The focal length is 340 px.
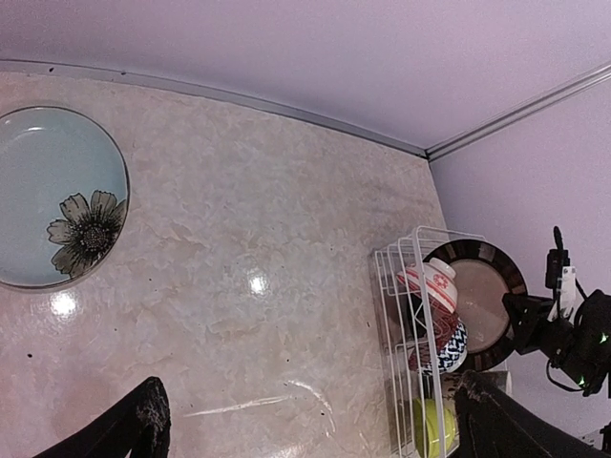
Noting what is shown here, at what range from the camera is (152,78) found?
1.333 ft

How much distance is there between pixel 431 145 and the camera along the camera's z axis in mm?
877

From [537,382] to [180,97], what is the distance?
96.1 cm

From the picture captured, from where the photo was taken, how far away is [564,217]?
629mm

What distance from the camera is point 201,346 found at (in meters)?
0.348

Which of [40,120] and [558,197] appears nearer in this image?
[40,120]

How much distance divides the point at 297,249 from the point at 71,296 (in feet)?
0.989

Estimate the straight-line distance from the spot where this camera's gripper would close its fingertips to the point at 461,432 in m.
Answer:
0.050

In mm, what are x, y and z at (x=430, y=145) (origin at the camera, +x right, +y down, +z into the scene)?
(342, -234, 876)

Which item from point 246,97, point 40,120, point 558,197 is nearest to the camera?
point 40,120

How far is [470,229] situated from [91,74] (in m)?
0.881

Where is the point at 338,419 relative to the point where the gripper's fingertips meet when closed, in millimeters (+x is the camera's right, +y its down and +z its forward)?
(44, 221, 336)

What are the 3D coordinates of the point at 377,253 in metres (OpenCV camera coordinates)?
(0.126, 0.042, 0.590)

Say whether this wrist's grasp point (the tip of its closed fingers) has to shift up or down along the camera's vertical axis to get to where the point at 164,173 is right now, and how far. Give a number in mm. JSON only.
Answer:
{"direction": "up", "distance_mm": 119}

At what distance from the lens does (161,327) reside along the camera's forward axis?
0.326m

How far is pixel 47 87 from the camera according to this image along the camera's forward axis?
0.969ft

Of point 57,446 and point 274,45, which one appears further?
point 274,45

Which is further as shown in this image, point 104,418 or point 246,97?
point 246,97

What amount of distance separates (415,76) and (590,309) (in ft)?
1.546

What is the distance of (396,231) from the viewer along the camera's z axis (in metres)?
0.650

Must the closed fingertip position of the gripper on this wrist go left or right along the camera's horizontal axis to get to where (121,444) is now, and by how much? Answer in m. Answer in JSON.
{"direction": "left", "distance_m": 0.049}

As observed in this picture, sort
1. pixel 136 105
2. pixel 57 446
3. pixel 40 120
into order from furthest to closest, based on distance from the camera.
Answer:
pixel 136 105, pixel 40 120, pixel 57 446

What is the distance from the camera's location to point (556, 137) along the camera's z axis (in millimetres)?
639

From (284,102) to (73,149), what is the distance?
366 millimetres

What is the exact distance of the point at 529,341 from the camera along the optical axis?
0.367 meters

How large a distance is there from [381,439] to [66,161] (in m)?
0.592

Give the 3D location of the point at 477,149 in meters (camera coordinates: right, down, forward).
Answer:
(0.456, -0.215, 0.805)
